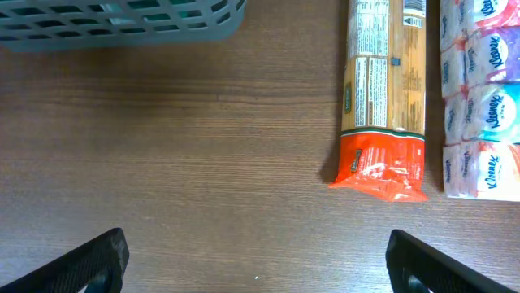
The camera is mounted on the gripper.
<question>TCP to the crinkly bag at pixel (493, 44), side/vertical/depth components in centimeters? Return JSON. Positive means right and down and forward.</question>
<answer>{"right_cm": 21.7, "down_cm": -5.6, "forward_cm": 18.8}</answer>
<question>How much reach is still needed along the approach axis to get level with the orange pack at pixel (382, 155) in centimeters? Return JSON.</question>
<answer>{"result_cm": 16.0}</answer>
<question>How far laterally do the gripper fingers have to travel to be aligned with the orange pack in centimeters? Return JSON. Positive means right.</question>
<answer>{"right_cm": 12.1}</answer>
